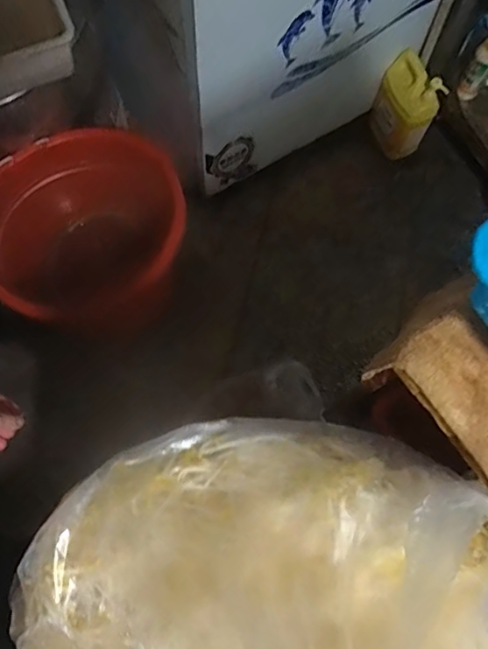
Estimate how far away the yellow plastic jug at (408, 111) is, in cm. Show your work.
Opposite edges: (424, 66), (379, 146)
Real span ~ 26.7 cm
Span in the image = sqrt((424 - 379)**2 + (146 - 66)**2) = 92 px
Focal length ~ 500 px
Distance = focal length * real span / span in the image = 500 * 26.7 / 92 = 145.1 cm
